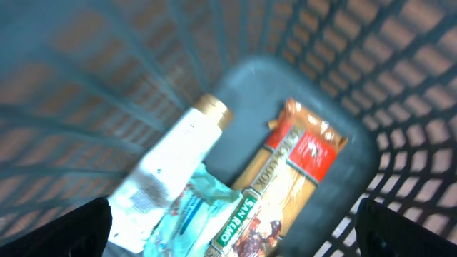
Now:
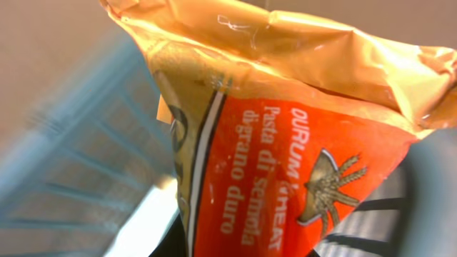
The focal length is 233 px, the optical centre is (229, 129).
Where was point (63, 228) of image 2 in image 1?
[81, 141]
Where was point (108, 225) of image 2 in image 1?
[134, 149]
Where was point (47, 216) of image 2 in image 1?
[59, 119]
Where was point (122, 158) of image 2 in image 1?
[170, 56]
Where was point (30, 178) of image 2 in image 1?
[30, 41]
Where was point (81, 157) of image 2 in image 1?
[119, 30]
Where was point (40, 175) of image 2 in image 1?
[49, 40]
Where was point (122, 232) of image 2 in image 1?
[148, 159]
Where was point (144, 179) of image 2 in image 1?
[185, 98]
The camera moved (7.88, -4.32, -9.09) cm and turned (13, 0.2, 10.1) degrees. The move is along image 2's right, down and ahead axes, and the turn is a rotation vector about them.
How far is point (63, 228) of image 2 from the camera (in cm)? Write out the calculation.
Match in image 1: (81, 141)
Lens distortion: small
Corrected for the turn = (81, 141) rotated by (-13, -0.2, -10.1) degrees = (82, 223)
Parallax in x = 82 - 63 = 19 px
Pixels from centre = 82 - 229 = -147 px
Depth = (focal length × move right - pixels from centre × move ahead) / parallax = (233 × 7.88 - (-147) × (-9.09)) / 19 = (1836.04 - 1336.23) / 19 = 499.81 / 19 = 26.3 cm
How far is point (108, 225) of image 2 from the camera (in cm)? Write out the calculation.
Match in image 1: (134, 149)
Lens distortion: small
Corrected for the turn = (134, 149) rotated by (-13, -0.2, -10.1) degrees = (138, 222)
Parallax in x = 138 - 108 = 30 px
Pixels from centre = 138 - 229 = -91 px
Depth = (focal length × move right - pixels from centre × move ahead) / parallax = (233 × 7.88 - (-91) × (-9.09)) / 30 = (1836.04 - 827.19) / 30 = 1008.85 / 30 = 33.6 cm
